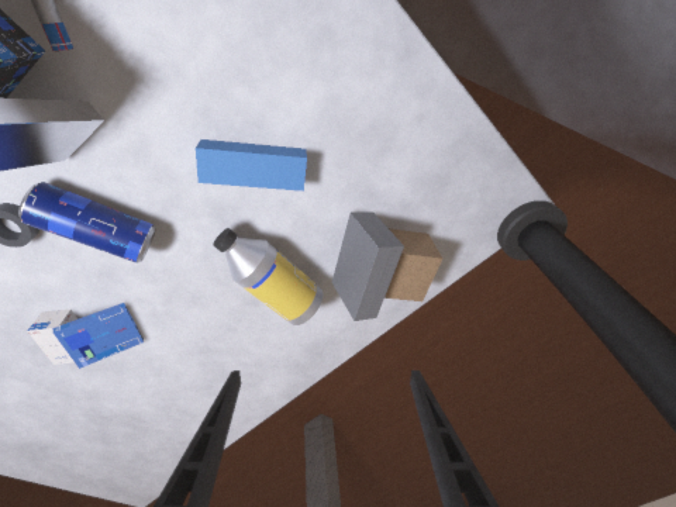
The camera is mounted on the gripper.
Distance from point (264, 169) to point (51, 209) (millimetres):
241
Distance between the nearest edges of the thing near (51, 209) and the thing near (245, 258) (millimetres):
74
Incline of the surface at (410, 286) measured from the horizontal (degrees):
0
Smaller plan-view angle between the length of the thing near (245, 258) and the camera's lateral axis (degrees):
52
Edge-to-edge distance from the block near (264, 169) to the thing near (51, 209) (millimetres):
92
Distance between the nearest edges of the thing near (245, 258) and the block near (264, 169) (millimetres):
59
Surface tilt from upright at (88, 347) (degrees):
65
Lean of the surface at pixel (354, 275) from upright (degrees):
17
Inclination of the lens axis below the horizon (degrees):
54
